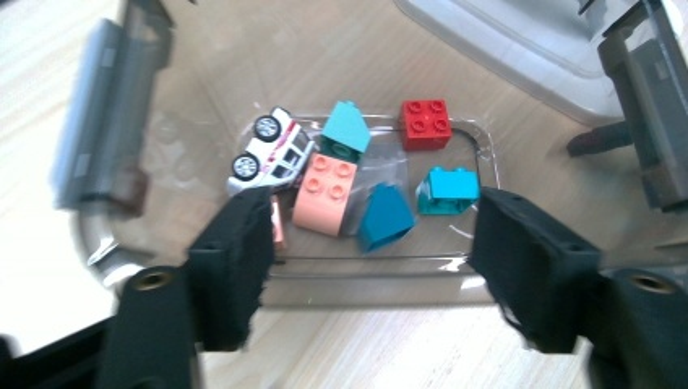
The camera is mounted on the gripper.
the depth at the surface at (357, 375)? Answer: approx. 0.220 m
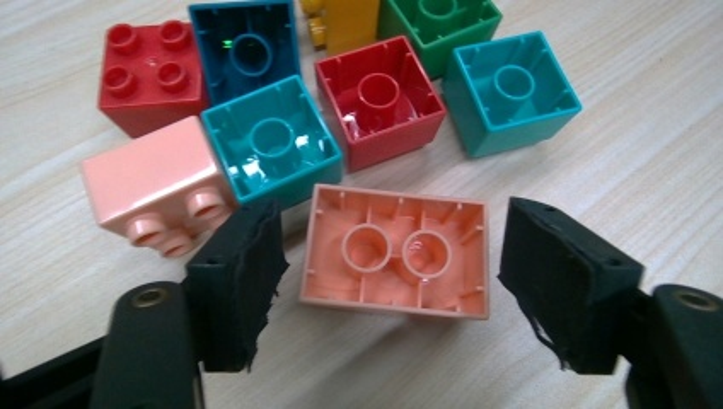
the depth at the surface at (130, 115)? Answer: approx. 0.119 m
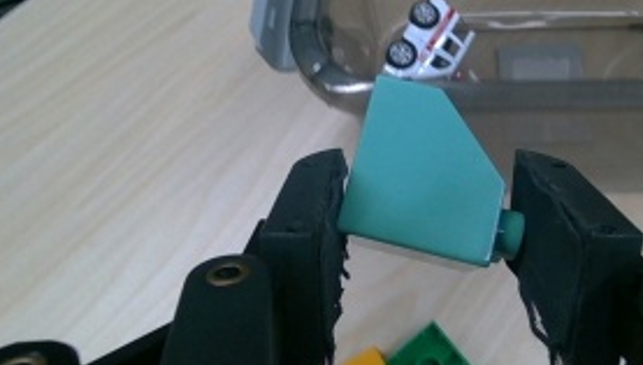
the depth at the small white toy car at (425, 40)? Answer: approx. 0.271 m
